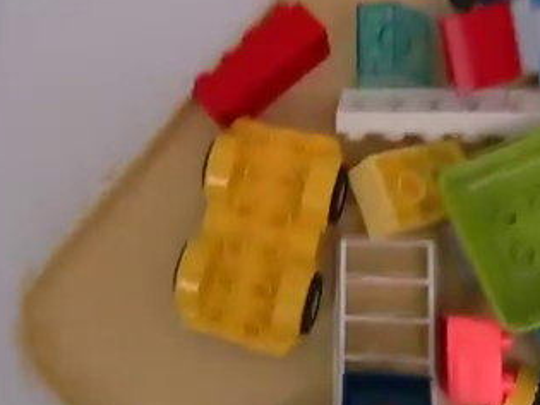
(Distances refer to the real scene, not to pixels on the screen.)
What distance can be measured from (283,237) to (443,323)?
2.84 inches

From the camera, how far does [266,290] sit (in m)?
0.286

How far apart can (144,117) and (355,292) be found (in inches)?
5.39

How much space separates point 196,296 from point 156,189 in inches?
2.76

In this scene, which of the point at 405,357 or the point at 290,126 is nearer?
the point at 405,357

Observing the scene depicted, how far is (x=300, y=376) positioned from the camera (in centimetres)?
30.6

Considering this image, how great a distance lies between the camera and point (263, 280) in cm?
28.8

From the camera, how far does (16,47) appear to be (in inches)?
14.18

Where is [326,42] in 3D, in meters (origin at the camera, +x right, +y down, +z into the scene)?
(0.026, -0.073, 0.306)

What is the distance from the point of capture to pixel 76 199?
1.117ft

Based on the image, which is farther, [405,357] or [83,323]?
[83,323]

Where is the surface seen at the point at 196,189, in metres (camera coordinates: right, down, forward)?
(-0.037, -0.006, 0.328)

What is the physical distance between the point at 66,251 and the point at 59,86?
90 mm

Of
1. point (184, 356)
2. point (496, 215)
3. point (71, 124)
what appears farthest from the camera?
point (71, 124)

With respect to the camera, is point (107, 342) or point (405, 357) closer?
point (405, 357)

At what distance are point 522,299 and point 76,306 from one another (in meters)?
0.204

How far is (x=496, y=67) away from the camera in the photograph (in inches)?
11.25

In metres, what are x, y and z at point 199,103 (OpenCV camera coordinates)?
(-0.033, -0.045, 0.305)

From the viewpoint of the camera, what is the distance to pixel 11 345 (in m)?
0.335

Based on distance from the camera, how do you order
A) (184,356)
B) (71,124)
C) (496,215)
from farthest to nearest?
(71,124)
(184,356)
(496,215)

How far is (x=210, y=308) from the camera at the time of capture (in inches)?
11.39

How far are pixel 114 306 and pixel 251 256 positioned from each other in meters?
0.083

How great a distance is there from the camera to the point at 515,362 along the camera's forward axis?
28.1 centimetres
